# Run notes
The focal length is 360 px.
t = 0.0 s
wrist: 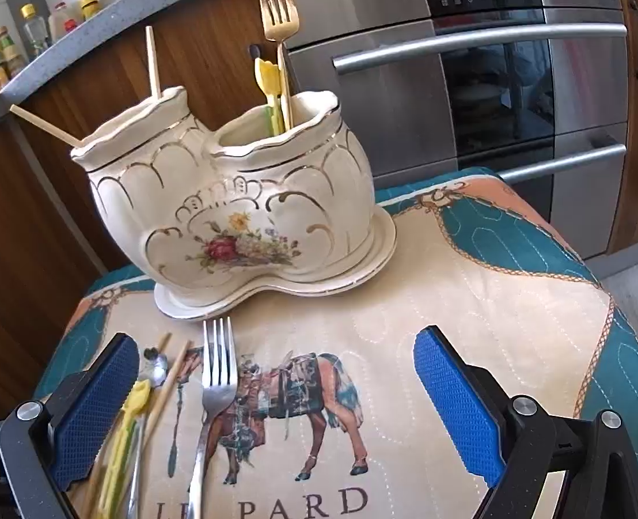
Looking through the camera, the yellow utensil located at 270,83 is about 0.208 m away.
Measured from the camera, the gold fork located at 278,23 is 0.212 m away.
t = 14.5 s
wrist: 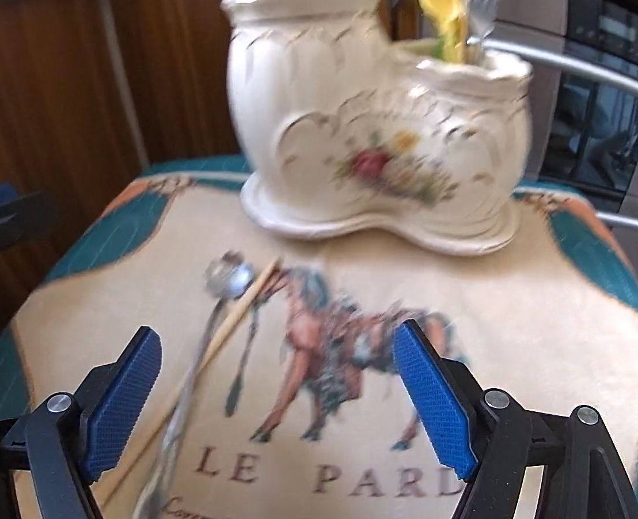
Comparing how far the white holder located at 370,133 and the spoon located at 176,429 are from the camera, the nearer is the spoon.
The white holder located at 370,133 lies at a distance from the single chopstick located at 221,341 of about 0.129 m.
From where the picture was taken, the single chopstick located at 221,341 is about 0.174 m away.
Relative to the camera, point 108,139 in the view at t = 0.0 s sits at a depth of 0.153 m.
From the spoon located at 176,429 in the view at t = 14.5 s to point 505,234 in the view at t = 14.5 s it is 0.206 m.
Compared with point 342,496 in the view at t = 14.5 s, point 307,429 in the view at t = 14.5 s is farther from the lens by 0.023 m.
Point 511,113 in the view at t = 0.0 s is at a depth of 0.453 m.
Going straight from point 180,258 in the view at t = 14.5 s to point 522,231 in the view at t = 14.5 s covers 0.238 m.
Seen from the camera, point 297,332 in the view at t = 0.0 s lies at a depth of 0.222 m.
